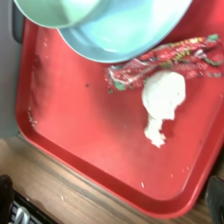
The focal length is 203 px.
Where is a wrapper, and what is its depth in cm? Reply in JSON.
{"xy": [173, 59], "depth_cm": 20.3}
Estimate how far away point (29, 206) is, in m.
0.382
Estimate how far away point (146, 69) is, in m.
0.222
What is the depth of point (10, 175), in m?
0.406
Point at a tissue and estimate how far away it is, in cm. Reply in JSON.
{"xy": [162, 98], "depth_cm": 19.9}
